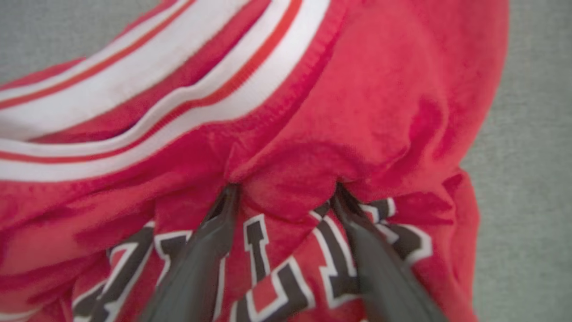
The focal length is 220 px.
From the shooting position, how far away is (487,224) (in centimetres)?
11.3

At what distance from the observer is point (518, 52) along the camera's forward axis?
12.2cm

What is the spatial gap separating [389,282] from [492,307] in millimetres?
105

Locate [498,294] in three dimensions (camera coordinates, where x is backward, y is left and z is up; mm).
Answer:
(-109, -113, -74)

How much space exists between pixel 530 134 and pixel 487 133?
0.083 ft

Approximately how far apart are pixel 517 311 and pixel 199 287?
161 mm

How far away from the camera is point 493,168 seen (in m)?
0.116

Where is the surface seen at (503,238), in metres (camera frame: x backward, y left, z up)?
(-0.112, -0.116, -0.044)

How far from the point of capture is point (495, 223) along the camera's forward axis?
0.113 m

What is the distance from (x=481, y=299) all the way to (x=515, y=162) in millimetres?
76

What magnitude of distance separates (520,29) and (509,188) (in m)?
0.097

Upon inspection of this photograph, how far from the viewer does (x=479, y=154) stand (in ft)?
0.386

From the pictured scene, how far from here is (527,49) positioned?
12.1 cm

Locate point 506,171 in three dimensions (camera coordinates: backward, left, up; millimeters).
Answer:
(-115, -121, -9)

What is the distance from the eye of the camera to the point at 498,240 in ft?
0.367

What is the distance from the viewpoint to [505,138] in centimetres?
11.7

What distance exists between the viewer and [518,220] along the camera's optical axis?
11.1 centimetres
